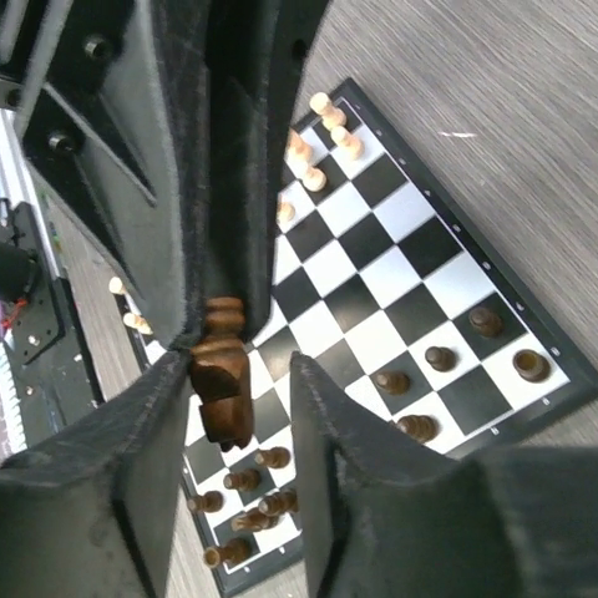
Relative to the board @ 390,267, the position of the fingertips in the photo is lower.
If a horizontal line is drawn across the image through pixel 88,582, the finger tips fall above it.
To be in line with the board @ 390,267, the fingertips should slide 98 mm to the right.
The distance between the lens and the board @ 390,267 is 361 mm.
